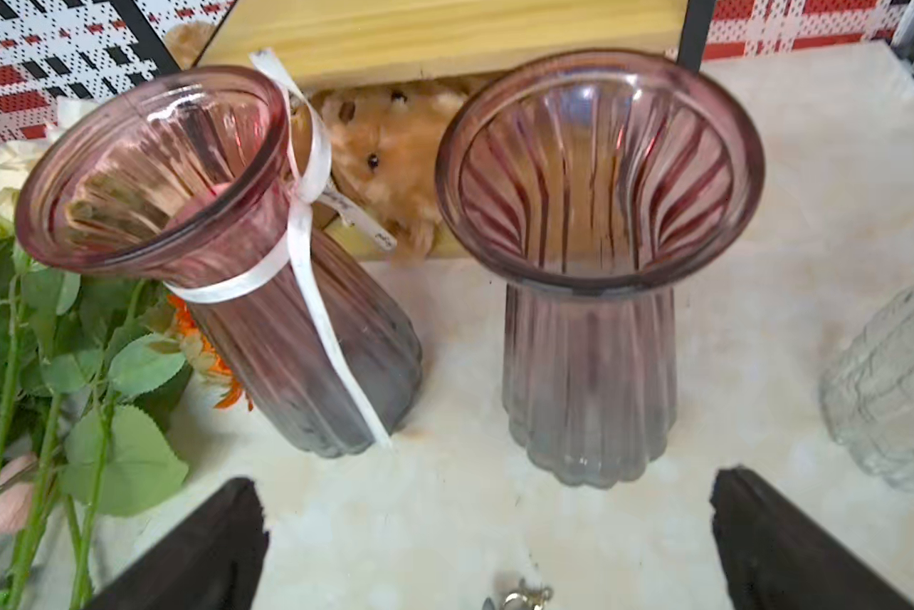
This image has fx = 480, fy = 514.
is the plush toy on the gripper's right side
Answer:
no
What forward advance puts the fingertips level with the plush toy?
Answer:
approximately 0.262 m
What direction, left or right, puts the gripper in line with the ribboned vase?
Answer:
left
